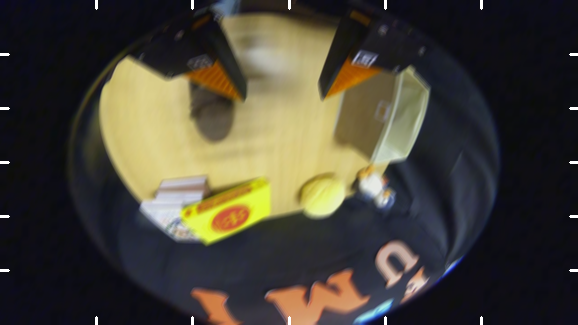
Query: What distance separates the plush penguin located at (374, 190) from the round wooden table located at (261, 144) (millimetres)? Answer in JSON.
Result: {"answer_mm": 506}
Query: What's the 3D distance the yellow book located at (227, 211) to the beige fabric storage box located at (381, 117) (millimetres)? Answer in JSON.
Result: {"answer_mm": 446}
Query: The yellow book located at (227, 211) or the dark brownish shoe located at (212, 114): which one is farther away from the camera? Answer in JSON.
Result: {"answer": "yellow book"}
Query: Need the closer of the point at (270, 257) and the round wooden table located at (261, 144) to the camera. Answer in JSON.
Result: {"answer": "round wooden table located at (261, 144)"}
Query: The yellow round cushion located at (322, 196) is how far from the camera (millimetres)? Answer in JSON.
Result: {"answer_mm": 436}
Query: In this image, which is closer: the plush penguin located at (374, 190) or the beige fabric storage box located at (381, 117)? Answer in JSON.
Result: {"answer": "beige fabric storage box"}
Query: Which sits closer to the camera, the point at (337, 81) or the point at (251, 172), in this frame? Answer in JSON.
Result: {"answer": "point at (337, 81)"}
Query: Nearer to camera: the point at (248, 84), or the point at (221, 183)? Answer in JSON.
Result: {"answer": "point at (248, 84)"}
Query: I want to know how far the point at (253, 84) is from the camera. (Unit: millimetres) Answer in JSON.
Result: {"answer_mm": 270}
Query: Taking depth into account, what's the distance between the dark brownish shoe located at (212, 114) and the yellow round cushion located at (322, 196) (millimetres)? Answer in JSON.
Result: {"answer_mm": 393}
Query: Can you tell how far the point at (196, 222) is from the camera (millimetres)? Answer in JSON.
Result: {"answer_mm": 293}
